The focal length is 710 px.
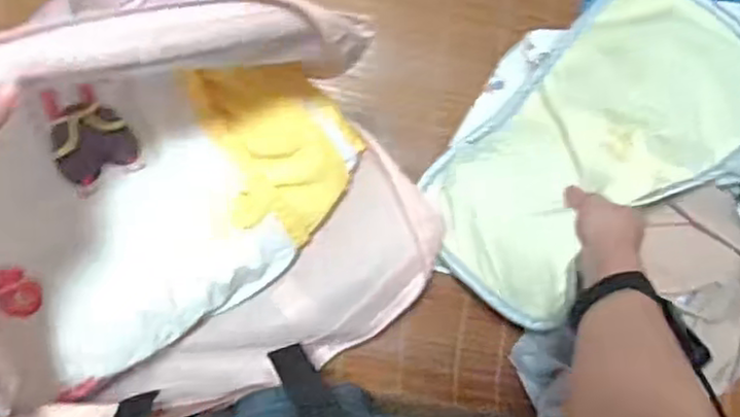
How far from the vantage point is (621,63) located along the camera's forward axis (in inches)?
28.08

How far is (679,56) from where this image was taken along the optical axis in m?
0.687

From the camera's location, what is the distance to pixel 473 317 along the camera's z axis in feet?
2.543

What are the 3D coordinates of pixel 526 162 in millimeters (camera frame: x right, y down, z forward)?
(156, -45, 705)

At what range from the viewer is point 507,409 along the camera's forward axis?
75.5cm

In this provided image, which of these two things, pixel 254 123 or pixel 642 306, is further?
pixel 254 123

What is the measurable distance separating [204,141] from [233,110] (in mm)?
43

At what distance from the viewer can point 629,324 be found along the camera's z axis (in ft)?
1.473

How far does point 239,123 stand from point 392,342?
29.0cm

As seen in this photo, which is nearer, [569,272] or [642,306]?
[642,306]

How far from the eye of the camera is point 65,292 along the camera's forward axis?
61.0 centimetres

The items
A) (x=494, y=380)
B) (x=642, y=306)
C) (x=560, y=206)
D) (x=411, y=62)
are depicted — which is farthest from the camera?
(x=411, y=62)

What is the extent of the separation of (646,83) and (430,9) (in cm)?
26.0

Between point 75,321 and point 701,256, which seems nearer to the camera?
point 75,321

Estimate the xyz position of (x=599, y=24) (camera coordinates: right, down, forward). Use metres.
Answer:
(0.236, -0.187, 0.733)

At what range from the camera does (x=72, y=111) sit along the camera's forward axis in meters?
0.620

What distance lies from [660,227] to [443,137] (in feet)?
0.866

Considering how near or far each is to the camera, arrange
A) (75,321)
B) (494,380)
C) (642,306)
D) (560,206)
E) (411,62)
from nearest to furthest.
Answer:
(642,306), (75,321), (560,206), (494,380), (411,62)

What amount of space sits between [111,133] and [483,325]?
0.418 meters

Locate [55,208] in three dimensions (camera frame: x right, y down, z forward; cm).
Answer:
(-25.7, 0.2, 61.0)

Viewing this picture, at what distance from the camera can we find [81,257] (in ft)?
2.017

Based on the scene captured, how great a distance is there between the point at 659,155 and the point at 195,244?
43.6cm

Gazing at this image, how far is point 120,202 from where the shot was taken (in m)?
0.619
